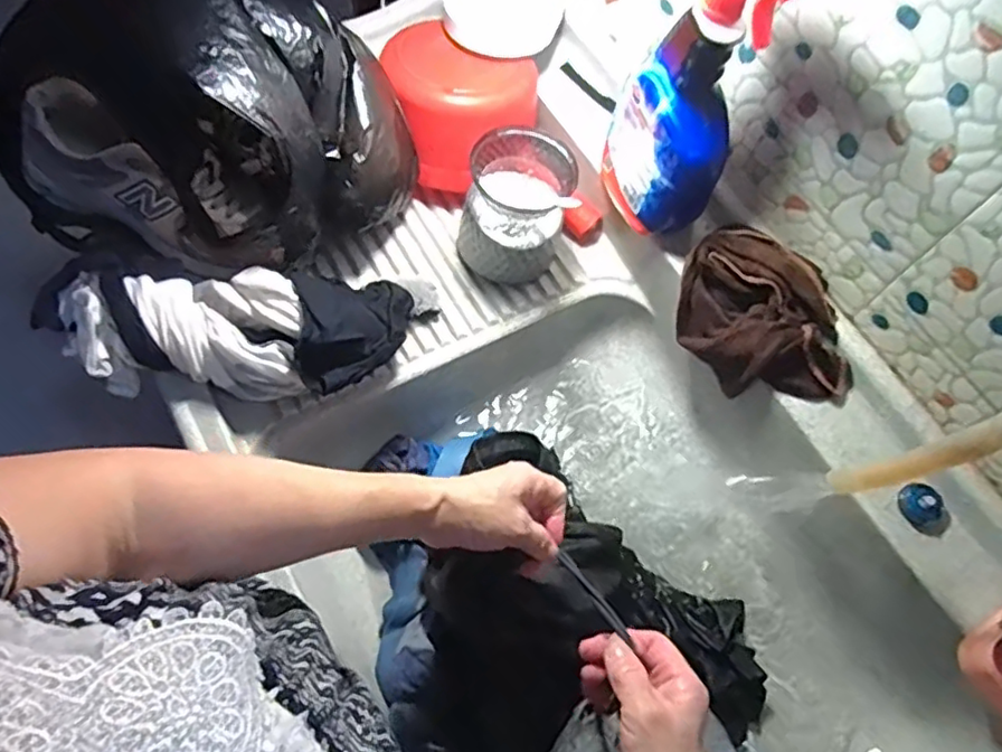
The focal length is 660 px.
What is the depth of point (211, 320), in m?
0.54
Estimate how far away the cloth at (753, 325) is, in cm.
62.3
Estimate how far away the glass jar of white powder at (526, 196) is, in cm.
67.5
